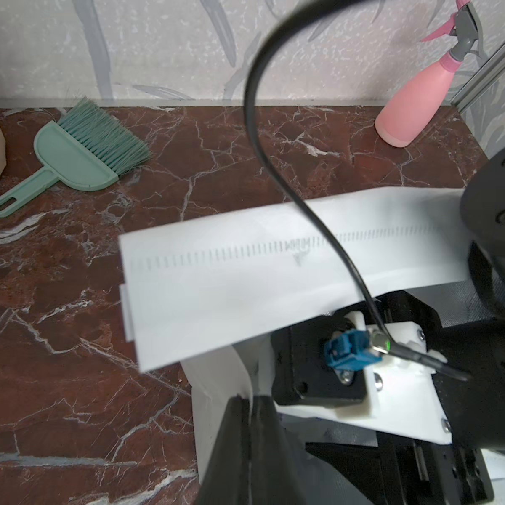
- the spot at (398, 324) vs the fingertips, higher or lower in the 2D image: Higher.
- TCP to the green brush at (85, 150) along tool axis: 34.3 cm.
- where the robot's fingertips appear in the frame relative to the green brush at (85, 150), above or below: Below.
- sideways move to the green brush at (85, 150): Left by 22.7 cm.
